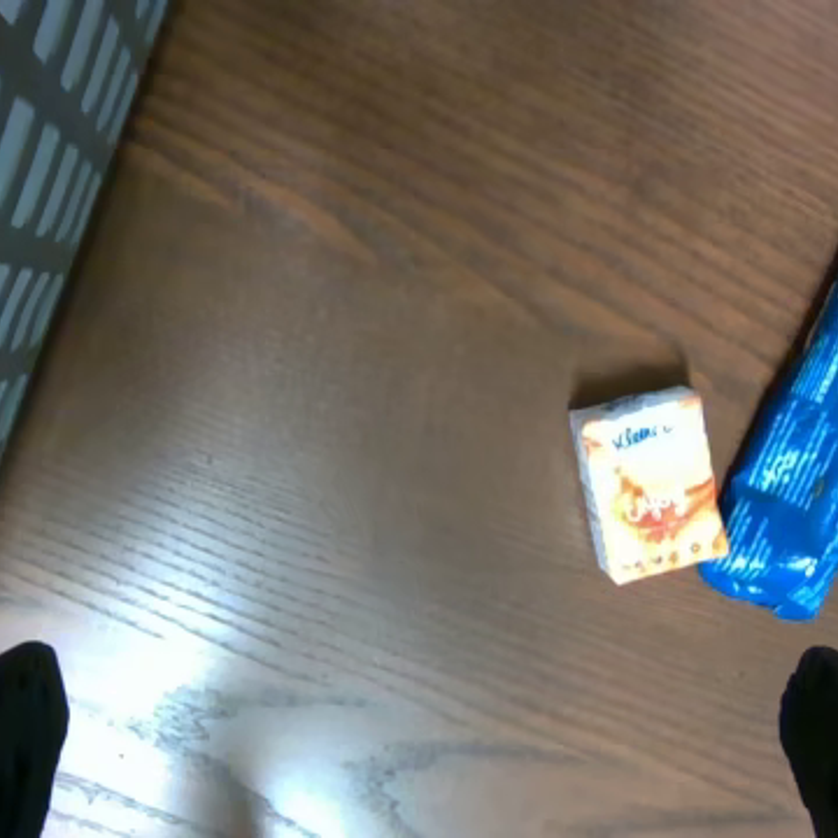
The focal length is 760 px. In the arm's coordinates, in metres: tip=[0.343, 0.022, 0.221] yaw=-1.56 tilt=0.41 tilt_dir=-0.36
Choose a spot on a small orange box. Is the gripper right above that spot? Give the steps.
Small orange box: at (638, 434)
Where the gripper would land: (331, 459)
Offset right in the picture ≈ 0.124 m
Offset up in the picture ≈ 0.014 m
Picture right, in the arm's axes = (cos(yaw), sin(yaw)) = (cos(-1.56), sin(-1.56)) = (0.011, -1.000)
Picture up, in the arm's axes = (-sin(yaw), cos(yaw)) = (1.000, 0.011)
Move = offset right × picture right + offset up × picture up = 0.124 × (0.011, -1.000) + 0.014 × (1.000, 0.011) = (0.015, -0.124) m
New position = tip + move = (0.343, 0.022) + (0.015, -0.124) = (0.358, -0.102) m
Length of the move = √(0.015² + (-0.124)²) = 0.125 m
Lined up (within 0.02 m)? 0.125 ≥ 0.02, so no
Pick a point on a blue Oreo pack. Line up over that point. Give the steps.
Blue Oreo pack: at (794, 499)
Where the gripper would land: (331, 459)
Offset right in the picture ≈ 0.201 m
Offset up in the picture ≈ -0.016 m
Picture right, in the arm's axes = (cos(yaw), sin(yaw)) = (cos(-1.56), sin(-1.56)) = (0.011, -1.000)
Picture up, in the arm's axes = (-sin(yaw), cos(yaw)) = (1.000, 0.011)
Move = offset right × picture right + offset up × picture up = 0.201 × (0.011, -1.000) + (-0.016) × (1.000, 0.011) = (-0.014, -0.201) m
New position = tip + move = (0.343, 0.022) + (-0.014, -0.201) = (0.329, -0.179) m
Length of the move = √((-0.014)² + (-0.201)²) = 0.201 m
Lined up to begin with (within 0.02 m)? 0.201 ≥ 0.02, so no
